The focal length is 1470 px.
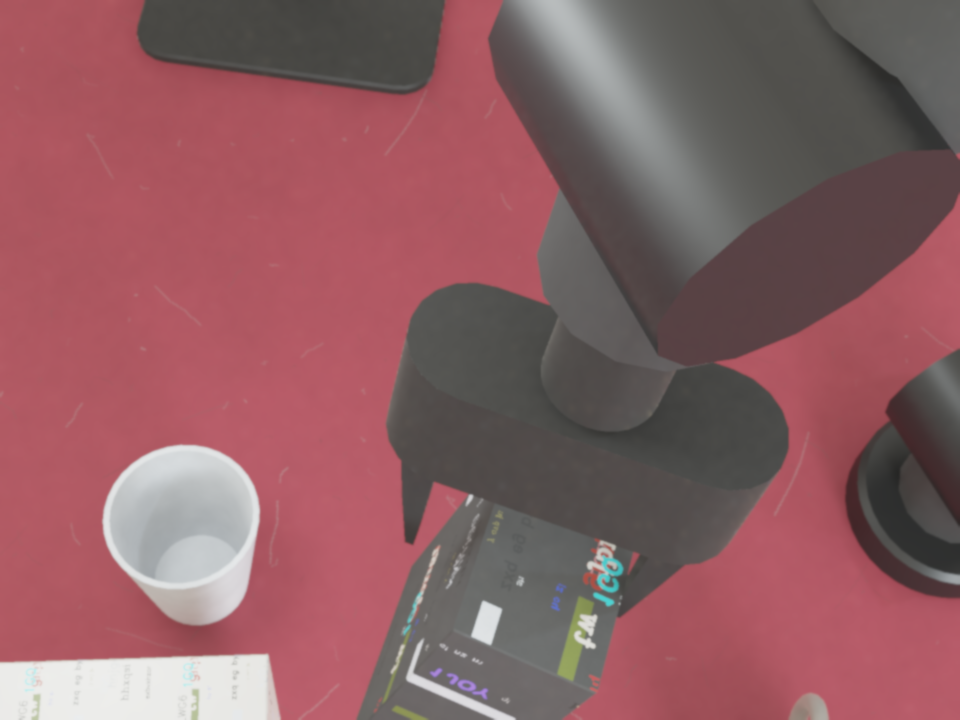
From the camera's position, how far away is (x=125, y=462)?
0.93 m

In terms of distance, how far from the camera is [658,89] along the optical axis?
359mm

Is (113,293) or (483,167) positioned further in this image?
(483,167)

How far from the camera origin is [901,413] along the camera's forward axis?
33.69 inches

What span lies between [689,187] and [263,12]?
0.80 m

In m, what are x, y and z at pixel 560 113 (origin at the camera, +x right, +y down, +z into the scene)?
(0.021, -0.064, 0.384)

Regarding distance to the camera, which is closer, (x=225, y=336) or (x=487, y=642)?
(x=487, y=642)

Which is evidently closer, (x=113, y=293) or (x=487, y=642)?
(x=487, y=642)

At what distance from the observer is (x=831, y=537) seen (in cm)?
93.8

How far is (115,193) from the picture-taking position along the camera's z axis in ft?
3.34

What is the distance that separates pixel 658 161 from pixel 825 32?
5.3 cm

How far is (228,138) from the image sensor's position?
3.430 feet

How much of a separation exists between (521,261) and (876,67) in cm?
65.7

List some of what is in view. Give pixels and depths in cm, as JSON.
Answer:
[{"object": "cup", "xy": [185, 531], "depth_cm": 89.5}]

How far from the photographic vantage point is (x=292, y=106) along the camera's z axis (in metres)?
1.06

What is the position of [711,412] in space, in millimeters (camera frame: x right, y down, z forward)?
(80, 18, 507)

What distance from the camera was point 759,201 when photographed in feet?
1.12

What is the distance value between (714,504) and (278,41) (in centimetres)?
68.3
